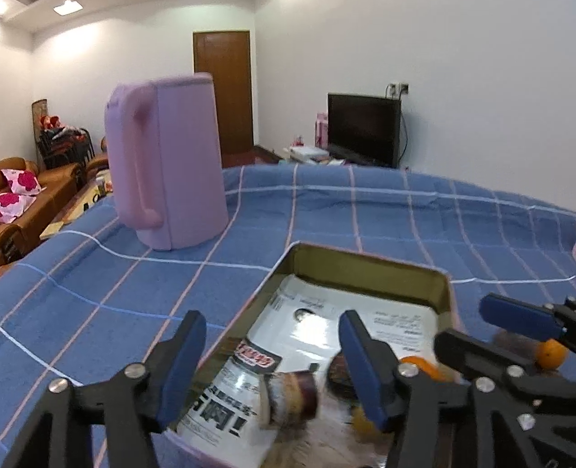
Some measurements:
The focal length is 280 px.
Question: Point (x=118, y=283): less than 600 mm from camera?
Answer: Yes.

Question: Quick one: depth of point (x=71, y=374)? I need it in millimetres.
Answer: Somewhere near 152 mm.

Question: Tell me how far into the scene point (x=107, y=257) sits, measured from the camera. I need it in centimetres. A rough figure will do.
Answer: Somewhere near 30 cm.

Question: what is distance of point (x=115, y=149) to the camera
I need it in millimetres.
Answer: Roughly 219 mm.

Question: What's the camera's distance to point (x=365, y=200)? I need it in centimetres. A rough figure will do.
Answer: Maybe 41 cm.

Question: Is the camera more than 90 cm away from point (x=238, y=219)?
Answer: No.

